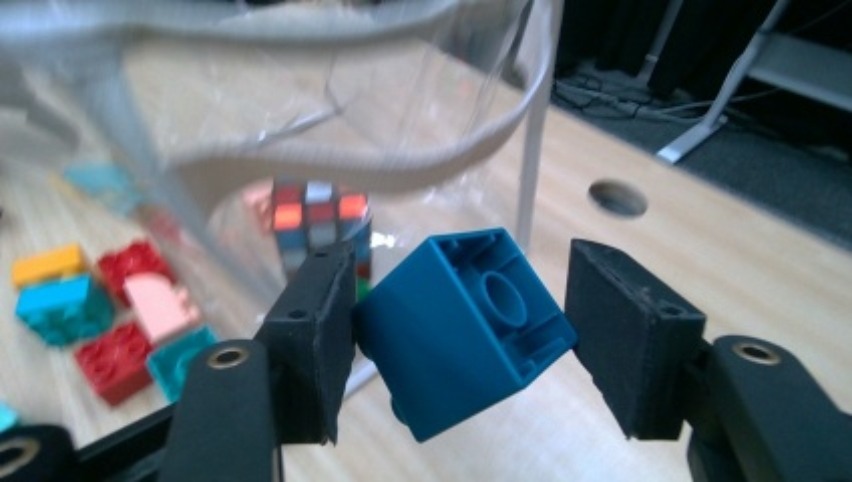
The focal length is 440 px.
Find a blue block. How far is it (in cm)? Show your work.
Position in the image: (463, 326)
Edges: (414, 254), (501, 399)
Span in the image = sqrt((501 - 414)^2 + (399 - 254)^2) = 169 px
Physical span ≈ 2.7 cm
Depth = focal length * physical span / span in the image = 440 * 2.7 / 169 = 7.0 cm
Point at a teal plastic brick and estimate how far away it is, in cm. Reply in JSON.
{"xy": [63, 308], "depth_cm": 22.9}
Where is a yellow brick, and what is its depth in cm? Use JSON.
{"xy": [61, 264], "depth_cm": 24.4}
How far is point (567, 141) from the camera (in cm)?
43.0
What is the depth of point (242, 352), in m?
0.064
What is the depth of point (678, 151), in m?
1.530
